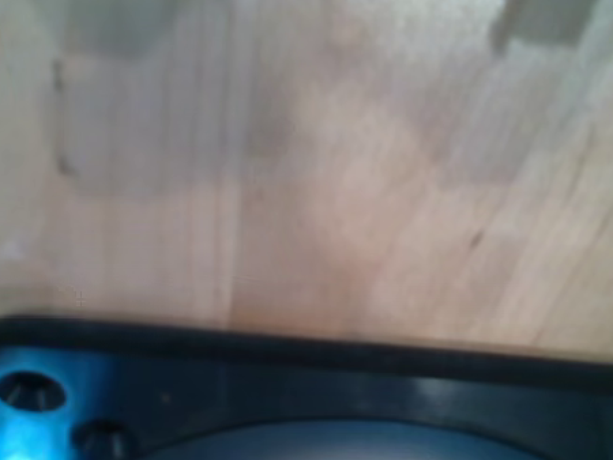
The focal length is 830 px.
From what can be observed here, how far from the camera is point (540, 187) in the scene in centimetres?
11.9

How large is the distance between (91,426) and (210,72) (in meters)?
0.07

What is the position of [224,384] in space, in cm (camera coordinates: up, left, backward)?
(-2.6, 1.4, -13.9)

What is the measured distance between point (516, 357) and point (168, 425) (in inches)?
2.43

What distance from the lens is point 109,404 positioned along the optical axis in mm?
142

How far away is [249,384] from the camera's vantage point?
13.9 centimetres

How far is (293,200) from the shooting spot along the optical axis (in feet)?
0.39

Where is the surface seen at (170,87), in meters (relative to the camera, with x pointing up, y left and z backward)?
(0.018, 0.017, -0.107)

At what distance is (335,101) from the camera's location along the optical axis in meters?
0.11

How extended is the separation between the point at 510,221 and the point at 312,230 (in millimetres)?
29

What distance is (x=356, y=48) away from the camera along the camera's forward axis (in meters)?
0.10

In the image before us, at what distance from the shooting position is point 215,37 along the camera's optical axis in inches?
4.02

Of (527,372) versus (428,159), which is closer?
(428,159)

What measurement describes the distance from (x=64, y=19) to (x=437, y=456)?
9.2cm

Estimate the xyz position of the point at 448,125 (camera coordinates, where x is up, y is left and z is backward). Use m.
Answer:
(0.014, -0.019, -0.112)

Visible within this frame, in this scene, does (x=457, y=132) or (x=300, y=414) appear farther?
(x=300, y=414)

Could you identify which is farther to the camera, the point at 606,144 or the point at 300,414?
the point at 300,414

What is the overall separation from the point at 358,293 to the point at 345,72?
4.0 centimetres

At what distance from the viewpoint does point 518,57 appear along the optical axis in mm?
105

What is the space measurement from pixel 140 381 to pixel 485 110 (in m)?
0.07

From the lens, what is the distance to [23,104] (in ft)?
0.35
